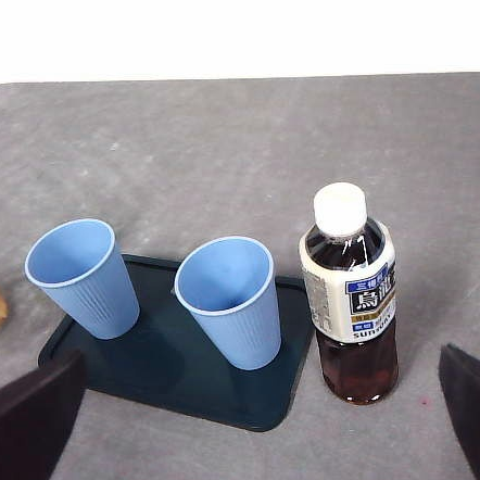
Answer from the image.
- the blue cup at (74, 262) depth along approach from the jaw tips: 34.9 cm
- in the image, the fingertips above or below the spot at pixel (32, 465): above
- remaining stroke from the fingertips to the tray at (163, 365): 29.5 cm
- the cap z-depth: 28.9 cm
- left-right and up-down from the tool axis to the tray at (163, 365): 9.6 cm left; 20.7 cm down
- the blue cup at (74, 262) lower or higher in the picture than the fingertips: higher
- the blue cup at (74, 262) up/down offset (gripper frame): 12.2 cm down
